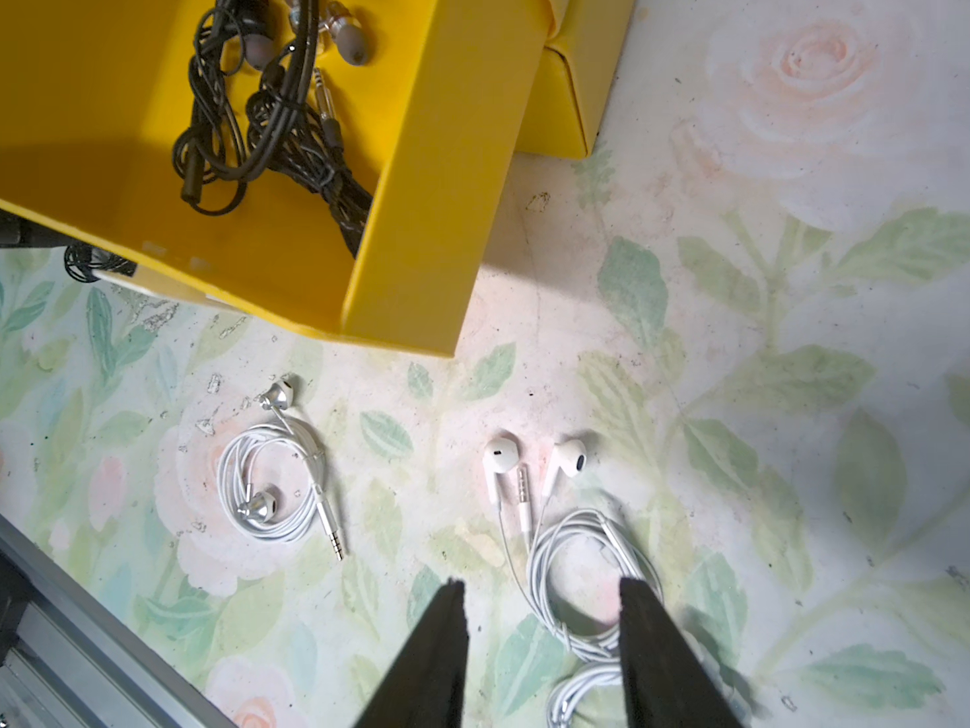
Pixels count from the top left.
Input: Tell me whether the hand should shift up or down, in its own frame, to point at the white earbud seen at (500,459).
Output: down
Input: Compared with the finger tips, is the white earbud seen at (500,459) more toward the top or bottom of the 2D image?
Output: top
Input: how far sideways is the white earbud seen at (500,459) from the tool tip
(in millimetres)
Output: 16 mm left
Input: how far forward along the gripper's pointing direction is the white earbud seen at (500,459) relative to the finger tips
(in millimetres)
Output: approx. 108 mm
